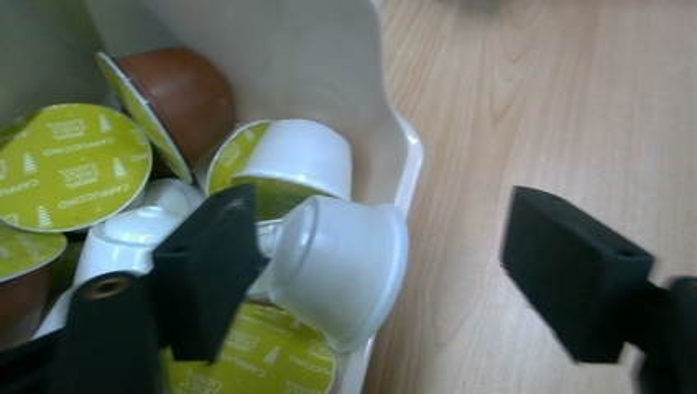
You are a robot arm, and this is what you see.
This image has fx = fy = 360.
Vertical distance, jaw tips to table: 7 centimetres
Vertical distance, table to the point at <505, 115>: 0 centimetres
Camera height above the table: 18 centimetres
